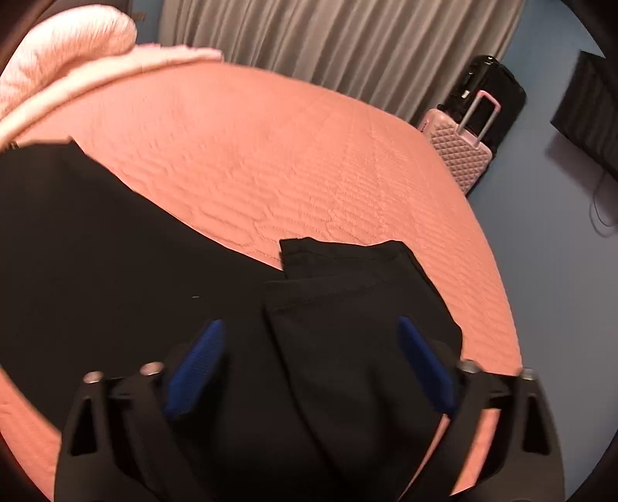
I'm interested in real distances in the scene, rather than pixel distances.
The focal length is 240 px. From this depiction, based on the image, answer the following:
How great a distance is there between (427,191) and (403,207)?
15.6 centimetres

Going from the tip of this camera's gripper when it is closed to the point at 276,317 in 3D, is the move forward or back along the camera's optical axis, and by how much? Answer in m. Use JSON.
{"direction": "forward", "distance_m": 0.044}

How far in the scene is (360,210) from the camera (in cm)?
30.9

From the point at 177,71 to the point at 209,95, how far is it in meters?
0.412

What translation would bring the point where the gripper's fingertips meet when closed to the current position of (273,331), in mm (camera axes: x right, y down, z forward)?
(-26, 22, 38)

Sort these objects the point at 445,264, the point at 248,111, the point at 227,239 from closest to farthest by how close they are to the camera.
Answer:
the point at 227,239 → the point at 445,264 → the point at 248,111

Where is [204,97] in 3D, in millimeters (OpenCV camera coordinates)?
(-246, -368, 437)

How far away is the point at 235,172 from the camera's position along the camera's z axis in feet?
0.907

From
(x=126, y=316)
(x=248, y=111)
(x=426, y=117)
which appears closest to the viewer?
(x=126, y=316)

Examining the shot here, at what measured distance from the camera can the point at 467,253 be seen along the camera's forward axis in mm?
350

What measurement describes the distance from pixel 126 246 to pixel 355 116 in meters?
0.742

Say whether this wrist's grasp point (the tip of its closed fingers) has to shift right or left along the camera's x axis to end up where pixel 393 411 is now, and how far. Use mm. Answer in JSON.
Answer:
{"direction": "right", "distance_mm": 64}

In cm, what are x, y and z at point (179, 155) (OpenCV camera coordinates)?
(-17.3, -13.1, 26.8)

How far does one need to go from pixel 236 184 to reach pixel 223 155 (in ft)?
0.232

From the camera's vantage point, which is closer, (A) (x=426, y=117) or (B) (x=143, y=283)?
(B) (x=143, y=283)

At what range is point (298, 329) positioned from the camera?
0.172m

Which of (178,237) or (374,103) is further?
(374,103)

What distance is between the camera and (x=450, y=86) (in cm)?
102.3

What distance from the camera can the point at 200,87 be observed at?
493 millimetres

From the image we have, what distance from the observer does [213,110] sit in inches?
15.58

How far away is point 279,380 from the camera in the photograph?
144mm

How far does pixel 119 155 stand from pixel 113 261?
0.188 m

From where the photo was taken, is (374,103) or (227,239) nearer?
(227,239)

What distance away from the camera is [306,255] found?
22.5 cm

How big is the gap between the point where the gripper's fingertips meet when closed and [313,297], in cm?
6.6

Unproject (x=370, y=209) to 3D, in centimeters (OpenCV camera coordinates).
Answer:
(8.8, -5.9, 31.9)

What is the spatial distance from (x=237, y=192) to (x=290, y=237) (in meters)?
0.083
